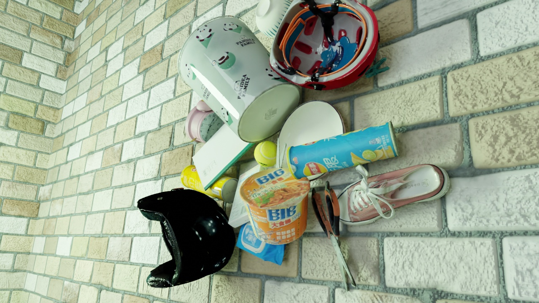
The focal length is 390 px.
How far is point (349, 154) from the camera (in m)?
0.730
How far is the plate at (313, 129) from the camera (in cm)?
88.6
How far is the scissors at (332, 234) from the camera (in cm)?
78.0
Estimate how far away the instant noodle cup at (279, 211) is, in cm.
83.6
